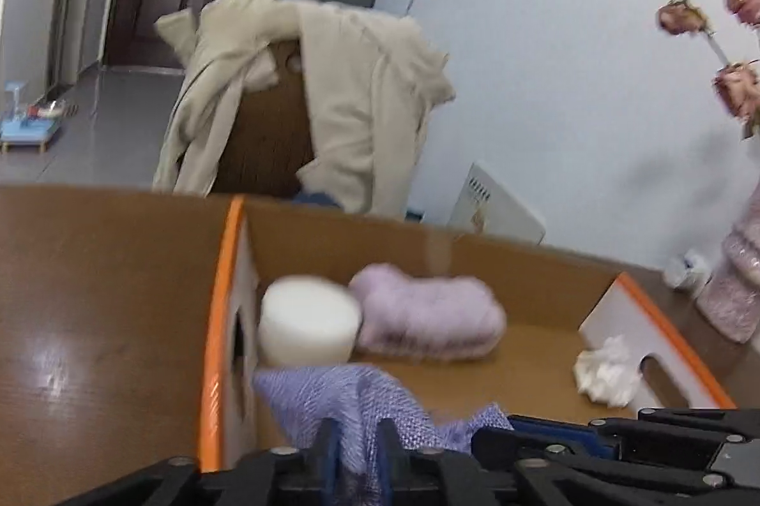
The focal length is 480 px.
The distance between the lens and the pink sponge is thirty centimetres.
The real-world width of the pink sponge is close to five centimetres.
